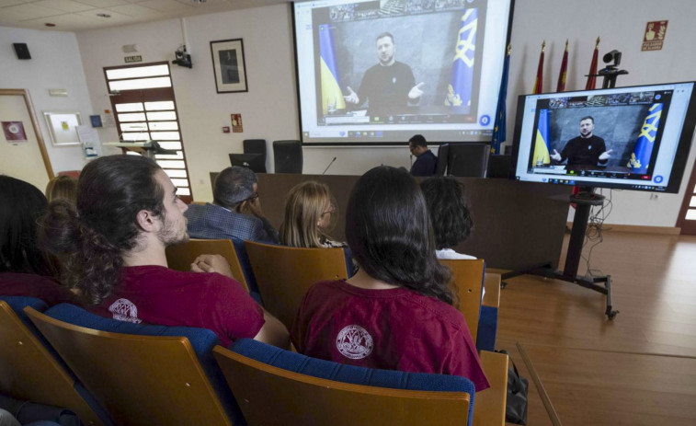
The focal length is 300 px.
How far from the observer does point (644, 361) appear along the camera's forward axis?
1.70 metres

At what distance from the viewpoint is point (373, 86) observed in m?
4.14

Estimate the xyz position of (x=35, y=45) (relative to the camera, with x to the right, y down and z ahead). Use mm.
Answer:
(-4948, -2649, 4773)

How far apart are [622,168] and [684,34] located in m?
2.53

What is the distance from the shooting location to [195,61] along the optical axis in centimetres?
479

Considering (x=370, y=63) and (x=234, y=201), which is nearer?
(x=234, y=201)

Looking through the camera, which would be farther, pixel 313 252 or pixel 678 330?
pixel 678 330

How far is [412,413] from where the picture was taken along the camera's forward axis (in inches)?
18.0

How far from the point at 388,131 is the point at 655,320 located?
3.29m

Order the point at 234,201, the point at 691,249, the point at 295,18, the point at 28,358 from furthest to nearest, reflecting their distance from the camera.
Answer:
1. the point at 295,18
2. the point at 691,249
3. the point at 234,201
4. the point at 28,358

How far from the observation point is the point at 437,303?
2.21 feet

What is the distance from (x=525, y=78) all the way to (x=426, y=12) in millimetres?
1453

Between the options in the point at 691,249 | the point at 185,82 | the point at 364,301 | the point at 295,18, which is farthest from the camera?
the point at 185,82

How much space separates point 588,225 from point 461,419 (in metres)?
4.28

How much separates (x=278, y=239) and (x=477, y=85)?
11.0 ft

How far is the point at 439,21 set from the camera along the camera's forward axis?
3658 mm

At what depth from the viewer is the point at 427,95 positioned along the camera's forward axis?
13.1ft

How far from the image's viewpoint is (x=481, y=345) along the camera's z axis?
133cm

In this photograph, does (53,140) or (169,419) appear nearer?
(169,419)

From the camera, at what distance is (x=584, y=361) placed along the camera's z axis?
1.69m

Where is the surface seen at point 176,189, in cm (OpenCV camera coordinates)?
(-55, -7, 97)

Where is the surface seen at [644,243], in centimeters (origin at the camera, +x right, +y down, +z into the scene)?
(328, 34, 333)

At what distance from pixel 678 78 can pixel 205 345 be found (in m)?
5.01
